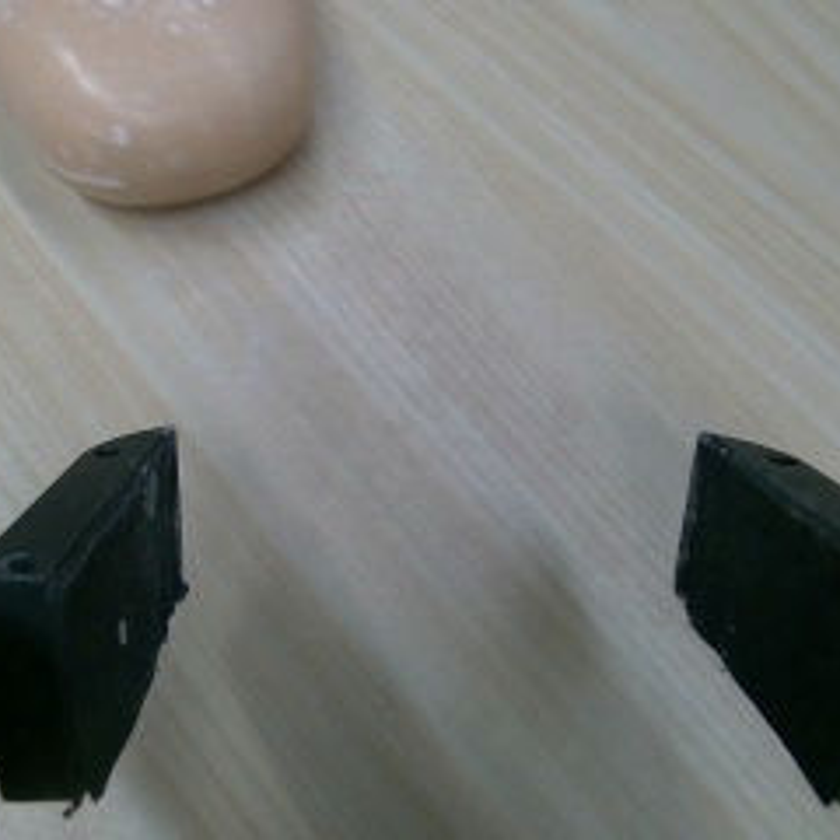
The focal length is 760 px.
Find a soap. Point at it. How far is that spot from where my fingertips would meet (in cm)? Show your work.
Where the fingertips would meet: pixel (415, 463), depth: about 11.2 cm
Soap: pixel (148, 89), depth: about 11.8 cm
Ahead = object depth - fingertip depth = 11.8 - 11.2 = 0.6 cm
Right of the fingertips: about -4.1 cm
Down from the fingertips: about -5.8 cm
Straight-line distance = sqrt(ahead^2 + right^2 + down^2) = sqrt(0.6^2 + (-4.1)^2 + (-5.8)^2) = 7.1 cm
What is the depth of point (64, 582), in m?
0.064
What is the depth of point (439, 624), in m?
0.121
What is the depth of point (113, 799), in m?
0.110
